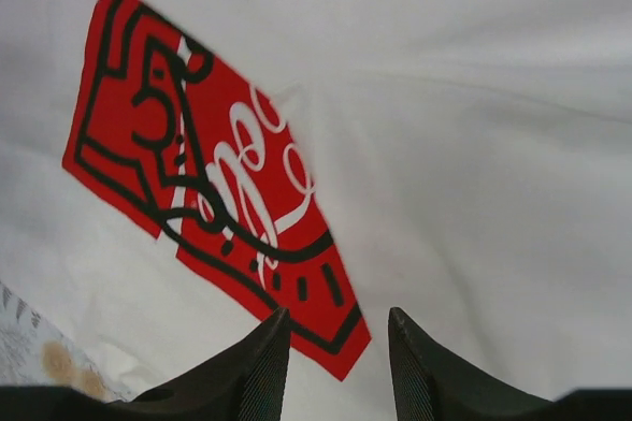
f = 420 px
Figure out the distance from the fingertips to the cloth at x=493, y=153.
10.9 centimetres
